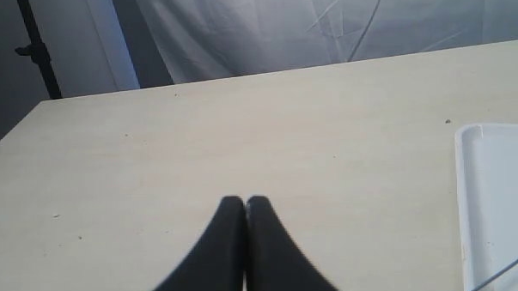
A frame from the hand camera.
In which direction and by how much should the end effector translate sideways to align with the tray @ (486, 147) in inches? No need to be exact. Don't use digits.

right: ten inches

Determine if the end effector, advanced 20 inches along its pointing direction, would still be short of the tray. Return a boolean.

false

Wrist camera view: which way, up or down, to aim the gripper at the thin metal skewer?

down

What's the sideways correction so the jaws line up with the thin metal skewer in inches? No need to be exact. Don't use digits.

right: seven inches

